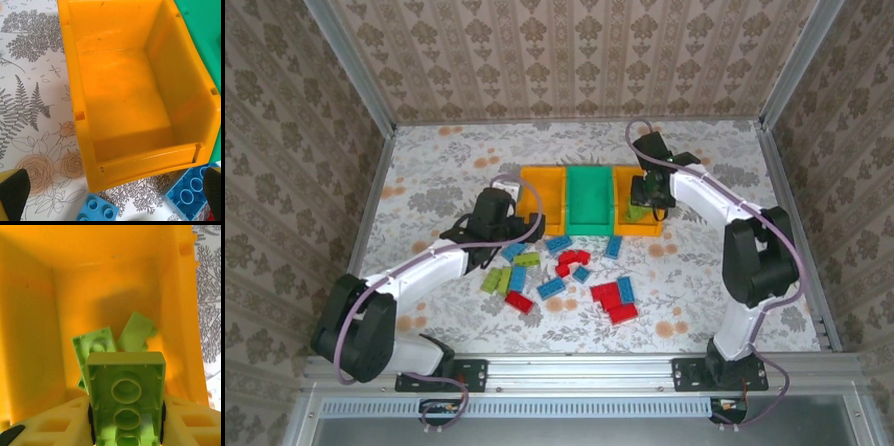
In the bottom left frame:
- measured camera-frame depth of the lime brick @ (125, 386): 0.07 m
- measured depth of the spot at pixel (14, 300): 0.12 m
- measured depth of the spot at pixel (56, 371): 0.16 m
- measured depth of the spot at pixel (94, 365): 0.07 m
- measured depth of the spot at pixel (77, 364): 0.18 m
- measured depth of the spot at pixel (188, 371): 0.10 m
